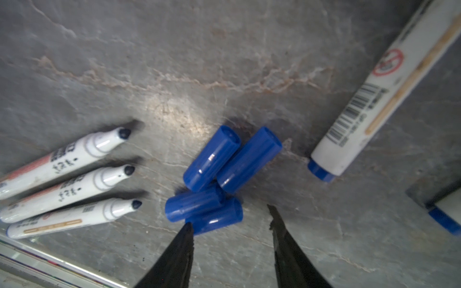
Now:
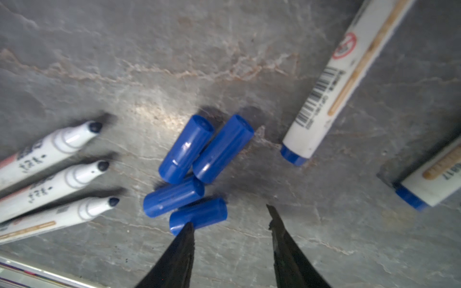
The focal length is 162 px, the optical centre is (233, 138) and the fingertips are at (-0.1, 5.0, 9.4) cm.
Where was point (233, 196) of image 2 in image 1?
[254, 206]
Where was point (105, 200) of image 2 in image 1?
[129, 202]
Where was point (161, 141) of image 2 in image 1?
[185, 148]
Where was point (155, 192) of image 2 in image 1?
[176, 196]
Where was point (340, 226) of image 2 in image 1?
[363, 243]
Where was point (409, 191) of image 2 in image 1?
[444, 213]
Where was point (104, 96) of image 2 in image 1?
[133, 103]
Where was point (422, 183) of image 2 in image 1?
[458, 205]
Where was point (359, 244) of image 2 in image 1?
[382, 263]
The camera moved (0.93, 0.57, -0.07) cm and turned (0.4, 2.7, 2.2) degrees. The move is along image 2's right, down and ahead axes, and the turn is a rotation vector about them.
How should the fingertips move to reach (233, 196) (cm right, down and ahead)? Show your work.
Match in image 1: (254, 206)
Lens distortion: small
Corrected for the turn = (254, 206) rotated by (-0.4, -2.7, -2.2) degrees = (249, 206)
Parallax in x = 249 - 233 = 16 px
Pixels from centre = 249 - 233 = 16 px
Depth = (focal length * move right - pixels from centre * move ahead) / parallax = (162 * 0.93 - 16 * (-0.07)) / 16 = (150.66 - (-1.12)) / 16 = 151.78 / 16 = 9.5 cm
Right of the camera: about 0.0 cm
Down from the camera: about 3.2 cm
Offset = (right, down, depth) - fingertips = (0.0, 3.2, 9.5) - (-0.1, 5.0, 9.4) = (0.1, -1.8, 0.1) cm
If I closed now, would that point be between the fingertips? maybe
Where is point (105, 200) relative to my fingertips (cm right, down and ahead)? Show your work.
Match in image 1: (129, 202)
Lens distortion: small
Corrected for the turn = (129, 202) rotated by (-0.4, -2.7, -2.2) degrees = (120, 210)
Parallax in x = 120 - 105 = 15 px
Pixels from centre = 120 - 233 = -113 px
Depth = (focal length * move right - pixels from centre * move ahead) / parallax = (162 * 0.93 - (-113) * (-0.07)) / 15 = (150.66 - 7.91) / 15 = 142.75 / 15 = 9.5 cm
Right of the camera: about -7.6 cm
Down from the camera: about 3.4 cm
Offset = (right, down, depth) - fingertips = (-7.6, 3.4, 9.5) - (-0.1, 5.0, 9.4) = (-7.5, -1.6, 0.1) cm
If I closed now, would that point be between the fingertips? no
